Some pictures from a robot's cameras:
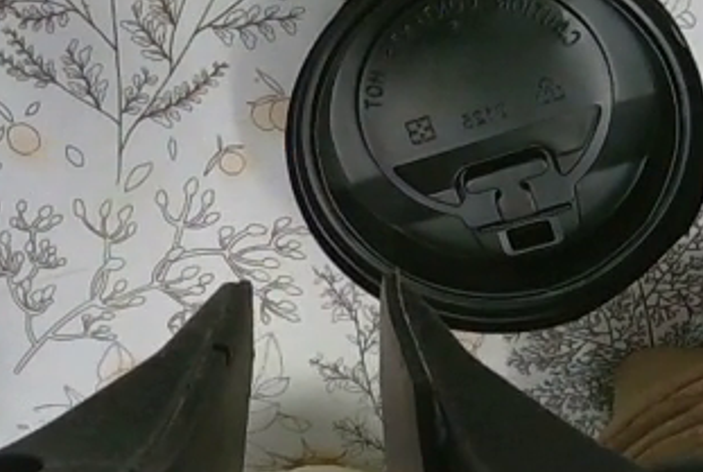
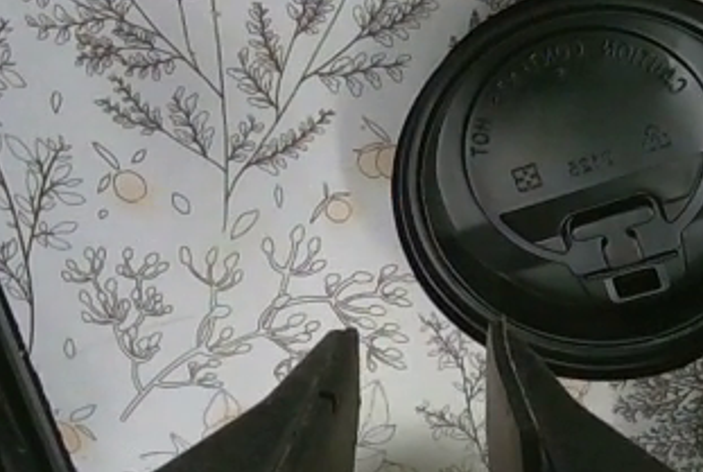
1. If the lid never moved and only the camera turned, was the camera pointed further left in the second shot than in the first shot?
yes
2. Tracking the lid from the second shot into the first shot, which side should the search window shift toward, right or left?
left
